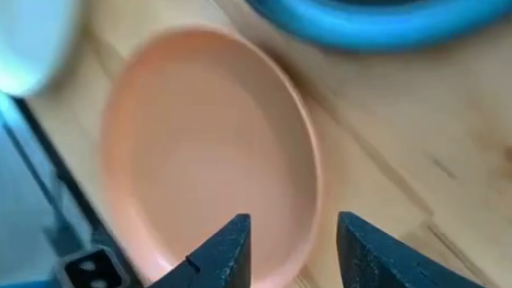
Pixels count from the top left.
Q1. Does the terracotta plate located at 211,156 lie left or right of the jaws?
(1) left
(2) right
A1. (1) left

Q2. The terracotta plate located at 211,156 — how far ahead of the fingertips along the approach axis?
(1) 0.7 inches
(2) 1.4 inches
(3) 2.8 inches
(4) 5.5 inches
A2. (4) 5.5 inches

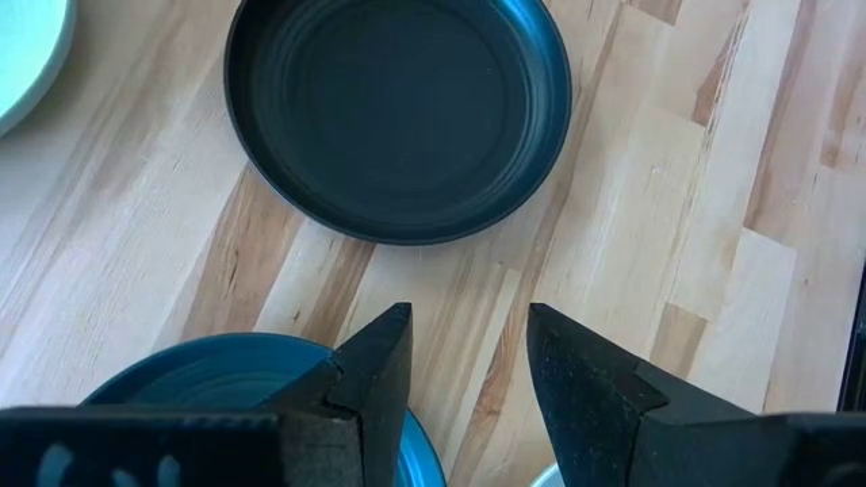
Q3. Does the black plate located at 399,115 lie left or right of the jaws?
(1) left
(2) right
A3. (1) left

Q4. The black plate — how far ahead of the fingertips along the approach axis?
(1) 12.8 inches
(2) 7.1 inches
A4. (2) 7.1 inches

